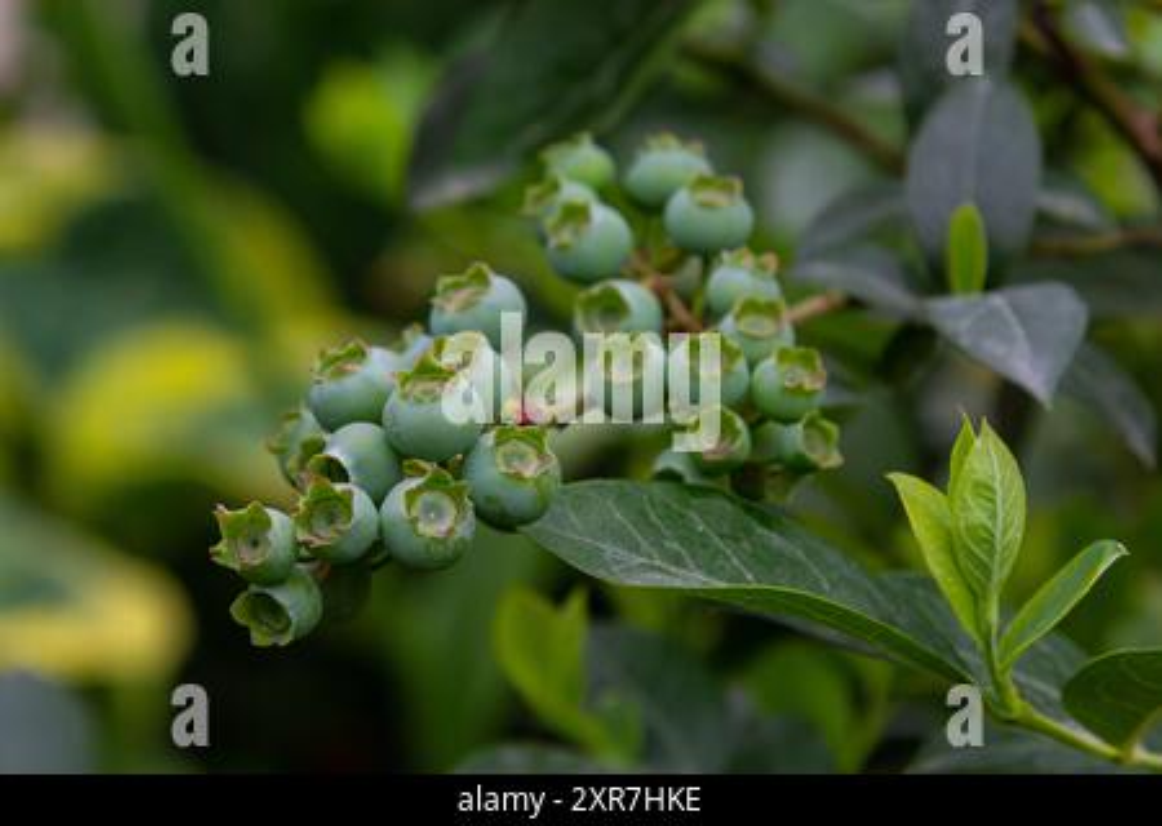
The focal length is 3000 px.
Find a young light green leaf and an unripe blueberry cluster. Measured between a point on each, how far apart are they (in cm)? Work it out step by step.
Young light green leaf: pixel (987, 522), depth ≈ 32.0 cm
Unripe blueberry cluster: pixel (507, 455), depth ≈ 30.4 cm
Offset across the image ≈ 5.1 cm
Depth offset = 32.0 - 30.4 = 1.6 cm
Distance = sqrt(offset across the image^2 + depth offset^2) = sqrt(5.1^2 + 1.6^2) = 5.3 cm
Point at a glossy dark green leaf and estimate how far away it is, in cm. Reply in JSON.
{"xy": [773, 579], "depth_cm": 31.7}
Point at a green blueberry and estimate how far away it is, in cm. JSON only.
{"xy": [432, 411], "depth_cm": 30.2}
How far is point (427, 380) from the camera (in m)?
0.304
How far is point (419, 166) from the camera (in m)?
0.438
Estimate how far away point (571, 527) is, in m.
0.312
